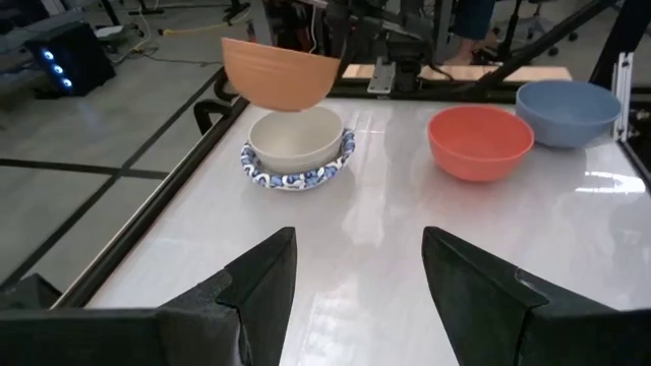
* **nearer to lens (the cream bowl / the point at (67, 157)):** cream bowl
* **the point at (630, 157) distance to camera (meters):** 0.59
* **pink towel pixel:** Can't see any pink towel
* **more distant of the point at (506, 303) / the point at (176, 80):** point at (176, 80)
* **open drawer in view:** No
